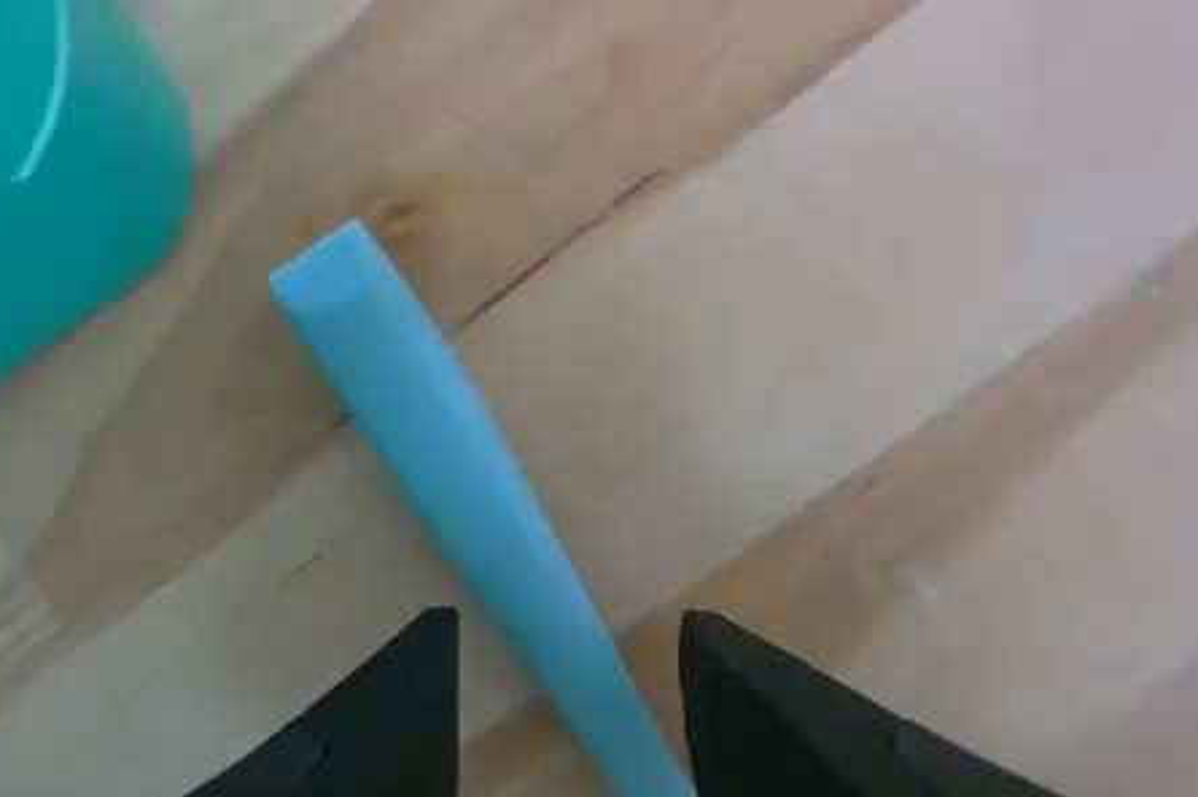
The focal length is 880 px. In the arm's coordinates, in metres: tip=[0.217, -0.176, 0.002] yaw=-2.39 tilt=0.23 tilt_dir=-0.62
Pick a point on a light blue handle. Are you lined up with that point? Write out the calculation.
Light blue handle: at (362, 321)
Where the gripper would land: (571, 635)
Offset right in the picture ≈ -0.026 m
Offset up in the picture ≈ 0.041 m
Picture right, in the arm's axes = (cos(yaw), sin(yaw)) = (cos(-2.39), sin(-2.39)) = (-0.731, -0.683)
Picture up, in the arm's axes = (-sin(yaw), cos(yaw)) = (0.683, -0.731)
Move = offset right × picture right + offset up × picture up = -0.026 × (-0.731, -0.683) + 0.041 × (0.683, -0.731) = (0.047, -0.012) m
Goal = tip + move = (0.217, -0.176) + (0.047, -0.012) = (0.264, -0.188) m
Distance to move = √(0.047² + (-0.012)²) = 0.049 m
Lined up (within 0.02 m)? 0.049 ≥ 0.02, so no
